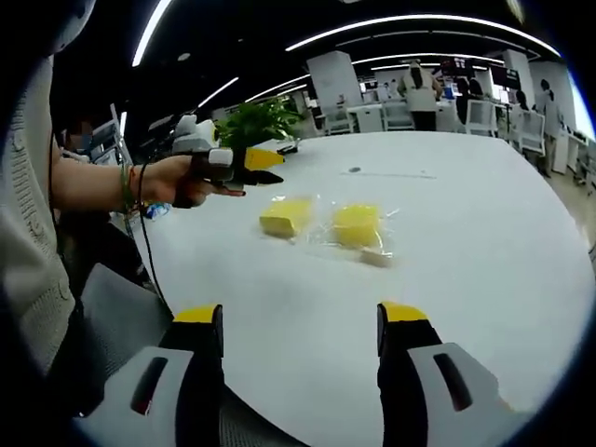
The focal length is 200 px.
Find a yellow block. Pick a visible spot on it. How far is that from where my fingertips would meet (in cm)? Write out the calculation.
Where the fingertips would meet: at (315, 301), depth ≈ 12.8 cm
Yellow block: at (355, 221), depth ≈ 31.1 cm
Forward = object depth - fingertip depth = 31.1 - 12.8 = 18.3 cm
Right of the fingertips ≈ 8.0 cm
Down from the fingertips ≈ -5.5 cm
Distance = √(forward² + right² + down²) = √(18.3² + 8.0² + (-5.5)²) = 20.7 cm
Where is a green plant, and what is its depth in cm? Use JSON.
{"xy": [257, 123], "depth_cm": 74.6}
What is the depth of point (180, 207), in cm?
27.7
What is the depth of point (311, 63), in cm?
438.3
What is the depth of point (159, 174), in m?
0.24
